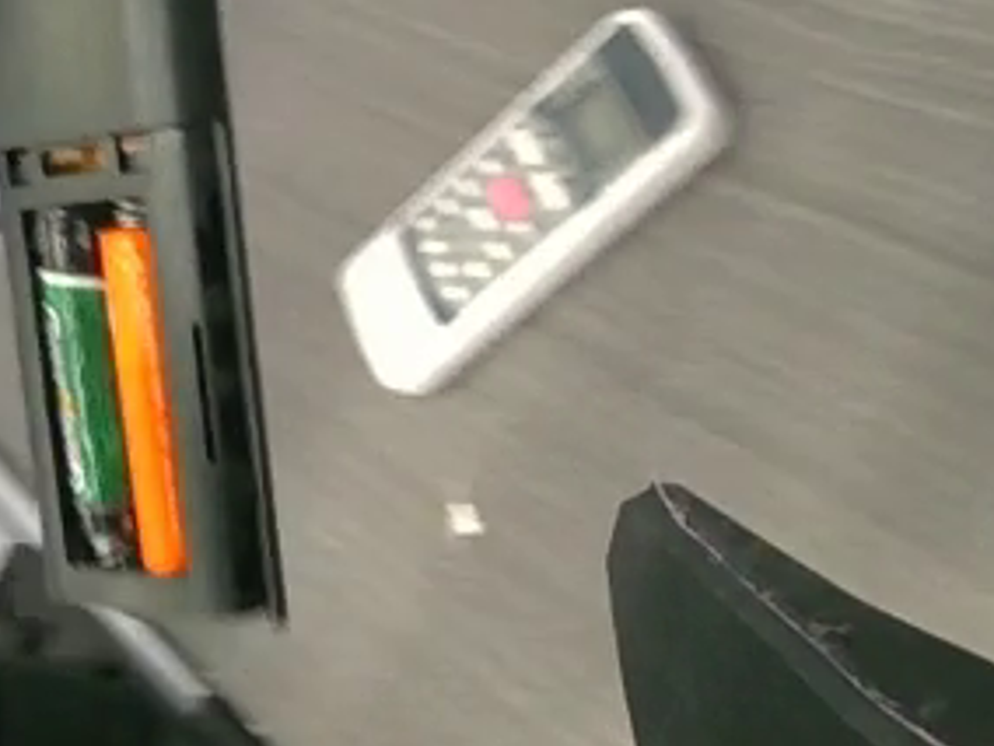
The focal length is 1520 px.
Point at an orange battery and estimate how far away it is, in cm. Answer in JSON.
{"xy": [127, 246], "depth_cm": 18.1}
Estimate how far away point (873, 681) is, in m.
0.091
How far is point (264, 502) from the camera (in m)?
0.185
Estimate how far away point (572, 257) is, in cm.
44.1
